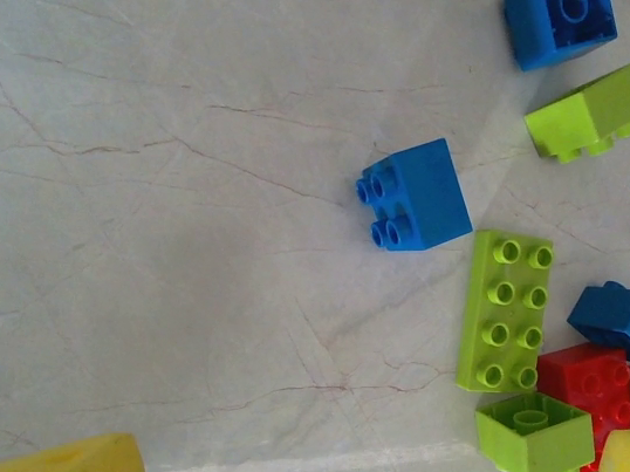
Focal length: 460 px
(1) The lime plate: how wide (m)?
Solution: ~0.032 m
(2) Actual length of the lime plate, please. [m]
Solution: ~0.063 m
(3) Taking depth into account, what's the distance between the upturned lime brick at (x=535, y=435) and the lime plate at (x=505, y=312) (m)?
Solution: ~0.047 m
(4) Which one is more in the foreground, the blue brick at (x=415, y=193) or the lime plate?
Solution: the blue brick
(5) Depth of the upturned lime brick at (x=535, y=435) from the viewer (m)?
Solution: ~0.163 m
